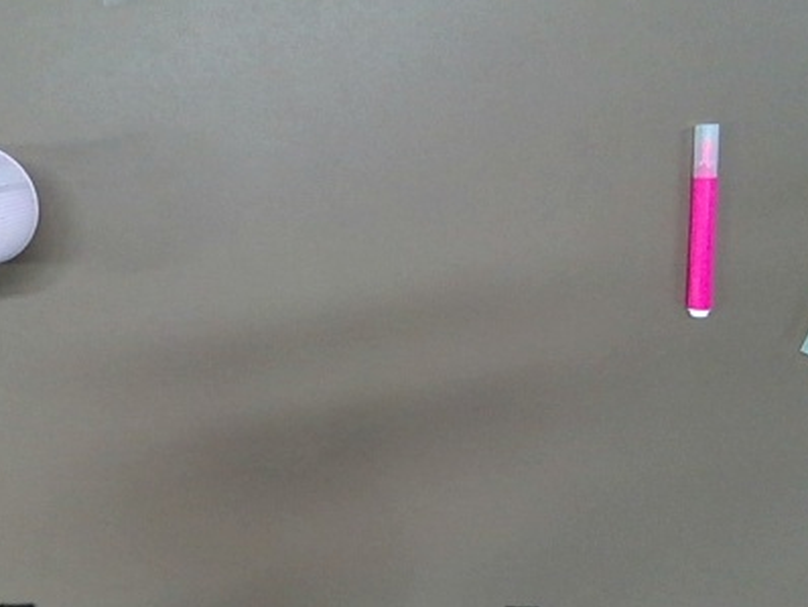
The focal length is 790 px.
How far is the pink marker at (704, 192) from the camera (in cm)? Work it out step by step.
True size ≈ 13.1 cm
Edges: (699, 317), (707, 125)
Size in pixels = √((707 − 699)² + (317 − 125)²) = 192 px
Depth = focal length × true size / size in pixels = 790 × 13.1 / 192 = 53.9 cm
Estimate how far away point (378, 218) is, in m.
0.539
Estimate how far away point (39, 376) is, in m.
0.564
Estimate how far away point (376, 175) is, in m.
0.532
